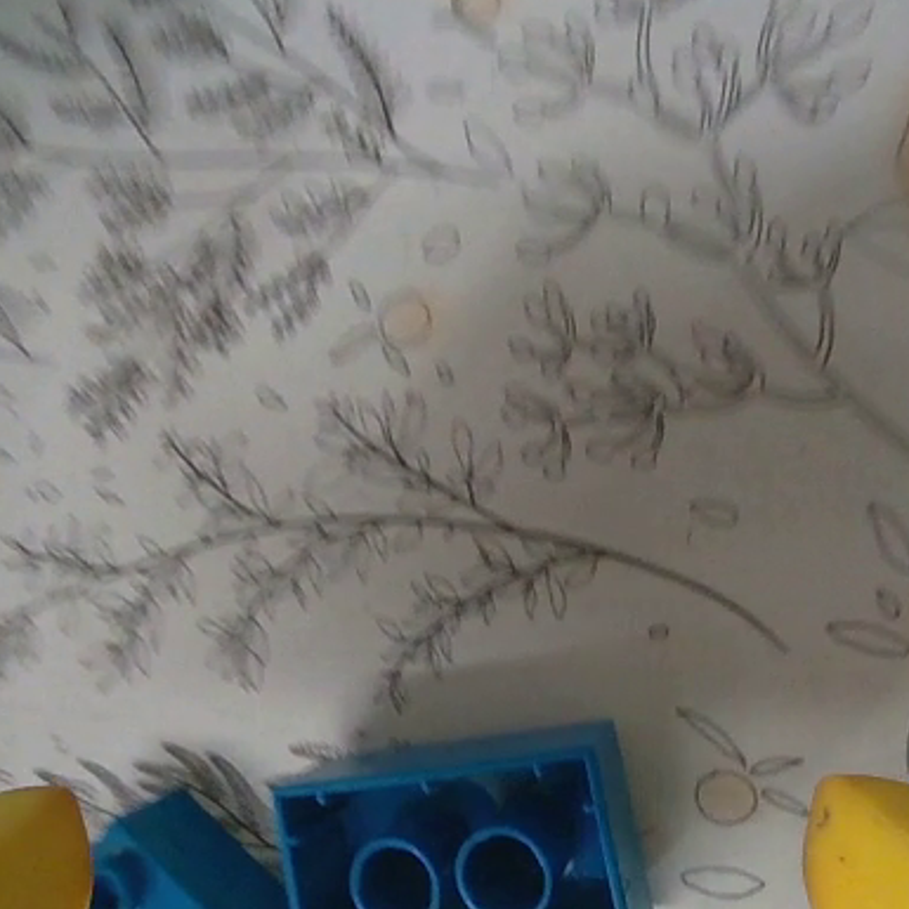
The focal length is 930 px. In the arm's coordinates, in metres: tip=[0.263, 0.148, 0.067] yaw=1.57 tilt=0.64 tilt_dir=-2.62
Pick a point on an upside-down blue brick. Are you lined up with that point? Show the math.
Upside-down blue brick: at (466, 893)
Spot straight below the gripper: (527, 768)
Error right in the picture ≈ -0.009 m
Error up in the picture ≈ -0.016 m
Picture right, in the arm's axes = (cos(yaw), sin(yaw)) = (cos(1.57), sin(1.57)) = (0.001, 1.000)
Picture up, in the arm's axes = (-sin(yaw), cos(yaw)) = (-1.000, 0.001)
Move = error right × picture right + error up × picture up = -0.009 × (0.001, 1.000) + (-0.016) × (-1.000, 0.001) = (0.016, -0.009) m
New position = tip + move = (0.263, 0.148) + (0.016, -0.009) = (0.279, 0.139) m
Distance to move = √(0.016² + (-0.009)²) = 0.018 m
Lined up (within 0.02 m)? 0.018 < 0.02, so yes
